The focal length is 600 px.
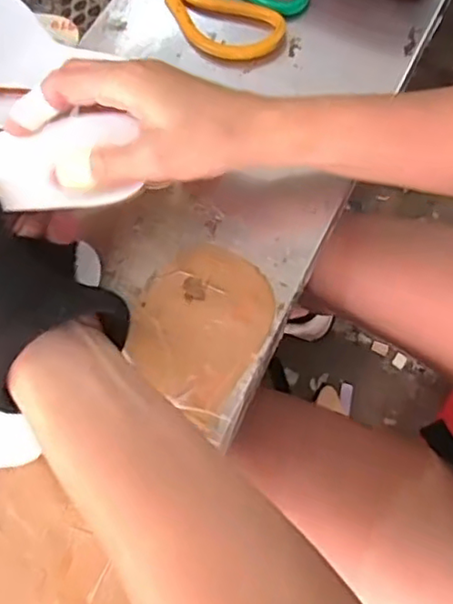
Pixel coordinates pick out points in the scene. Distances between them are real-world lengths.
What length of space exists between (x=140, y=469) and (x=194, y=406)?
0.101 m

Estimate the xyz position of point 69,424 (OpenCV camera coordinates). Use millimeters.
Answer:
(-64, 47, 284)

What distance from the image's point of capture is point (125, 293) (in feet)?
1.298

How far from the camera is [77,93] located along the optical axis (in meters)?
0.314

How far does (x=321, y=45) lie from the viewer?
513mm

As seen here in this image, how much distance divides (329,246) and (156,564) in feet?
1.149

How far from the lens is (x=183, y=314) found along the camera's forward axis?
15.33 inches

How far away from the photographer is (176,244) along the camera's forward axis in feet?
1.321

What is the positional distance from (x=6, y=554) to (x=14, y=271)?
6.76 inches

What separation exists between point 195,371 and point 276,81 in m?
0.207

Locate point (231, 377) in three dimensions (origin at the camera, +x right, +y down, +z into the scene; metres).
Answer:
(0.006, 0.041, 0.383)

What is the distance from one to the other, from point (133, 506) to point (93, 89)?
0.195 m

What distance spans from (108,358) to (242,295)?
0.109 meters

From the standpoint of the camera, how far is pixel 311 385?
107.4 cm

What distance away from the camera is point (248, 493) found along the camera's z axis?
304 millimetres

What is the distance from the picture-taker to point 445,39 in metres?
1.117

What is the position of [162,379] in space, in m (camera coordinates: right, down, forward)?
(-0.035, 0.041, 0.388)

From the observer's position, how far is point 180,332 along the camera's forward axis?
389 millimetres
